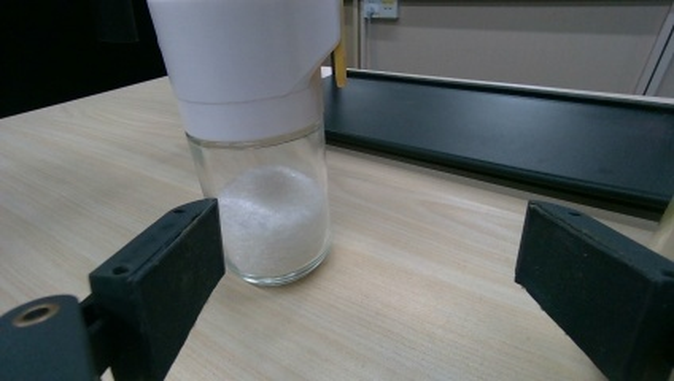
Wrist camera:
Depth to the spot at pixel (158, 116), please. Roughly 41 cm from the viewpoint.
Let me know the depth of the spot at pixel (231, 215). About 15 cm.
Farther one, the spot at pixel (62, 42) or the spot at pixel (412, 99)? Probably the spot at pixel (62, 42).
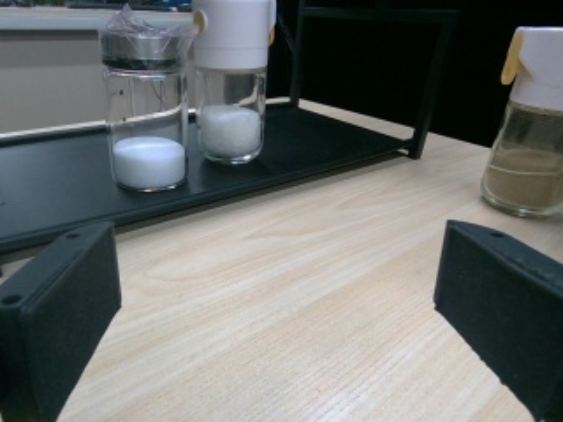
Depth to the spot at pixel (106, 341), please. Roughly 16 cm from the viewpoint.
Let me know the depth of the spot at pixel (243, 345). About 17 cm.
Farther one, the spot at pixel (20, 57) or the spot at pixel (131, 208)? Probably the spot at pixel (20, 57).
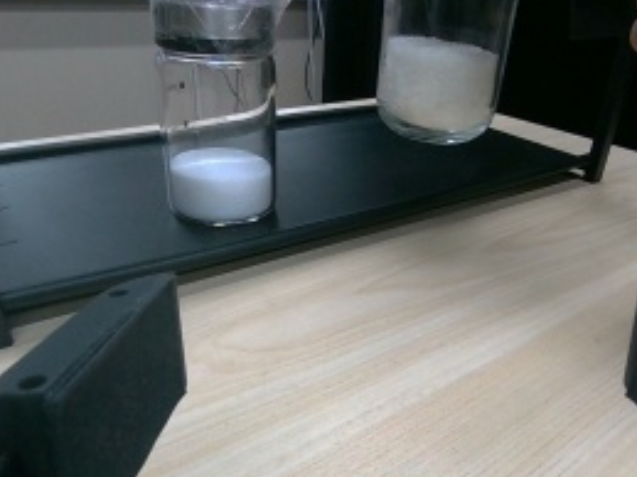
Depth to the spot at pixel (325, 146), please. Roughly 42 cm from the viewpoint.
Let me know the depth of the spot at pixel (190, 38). About 24 cm.
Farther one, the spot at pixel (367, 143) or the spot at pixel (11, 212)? Probably the spot at pixel (367, 143).
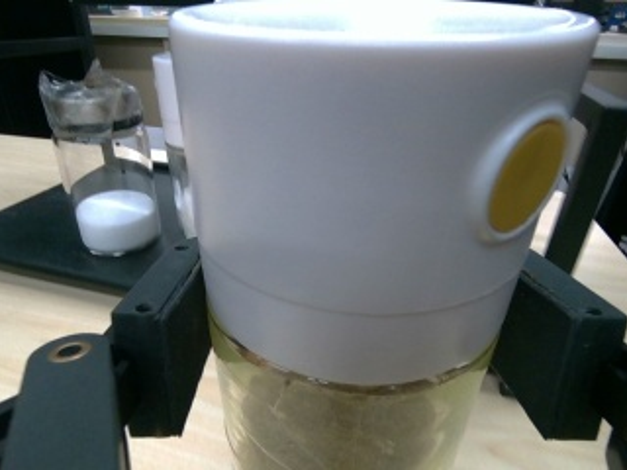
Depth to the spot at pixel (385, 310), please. Roughly 5 cm from the viewpoint.
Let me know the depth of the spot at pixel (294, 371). About 6 cm.
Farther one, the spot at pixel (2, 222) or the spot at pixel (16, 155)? Probably the spot at pixel (16, 155).
